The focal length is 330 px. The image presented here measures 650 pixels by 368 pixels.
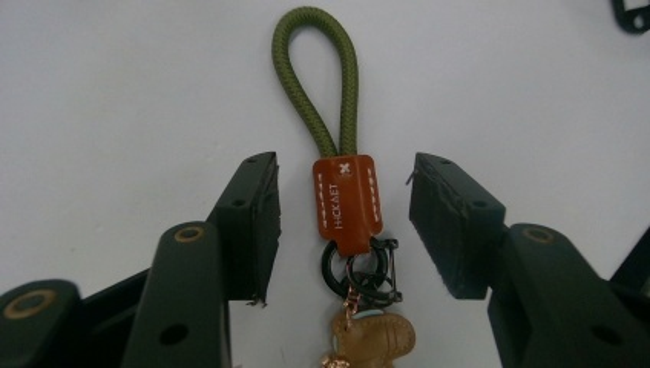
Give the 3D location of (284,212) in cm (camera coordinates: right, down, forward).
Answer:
(-1.8, 1.2, 14.5)

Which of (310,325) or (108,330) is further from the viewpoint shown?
(310,325)

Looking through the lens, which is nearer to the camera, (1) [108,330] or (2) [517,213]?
(1) [108,330]

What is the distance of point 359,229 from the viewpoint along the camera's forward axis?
137 millimetres

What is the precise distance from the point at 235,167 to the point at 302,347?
0.083 meters

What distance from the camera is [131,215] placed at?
137mm

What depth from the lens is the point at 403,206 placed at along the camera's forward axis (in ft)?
0.497

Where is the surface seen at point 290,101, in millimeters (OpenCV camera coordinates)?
(-15, -36, 146)

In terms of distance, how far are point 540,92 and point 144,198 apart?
0.618ft

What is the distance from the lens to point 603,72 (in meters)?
0.165

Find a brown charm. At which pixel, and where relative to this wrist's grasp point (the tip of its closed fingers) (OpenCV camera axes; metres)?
[371,338], offset (0.015, 0.069, 0.032)

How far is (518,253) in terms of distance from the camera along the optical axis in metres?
0.068

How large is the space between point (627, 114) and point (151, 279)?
0.219 m

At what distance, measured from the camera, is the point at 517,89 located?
0.160 metres

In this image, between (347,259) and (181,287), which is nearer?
(181,287)

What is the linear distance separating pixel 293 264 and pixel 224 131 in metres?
0.065

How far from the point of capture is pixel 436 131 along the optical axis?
15.4 centimetres

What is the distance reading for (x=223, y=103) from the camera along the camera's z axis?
0.143 m
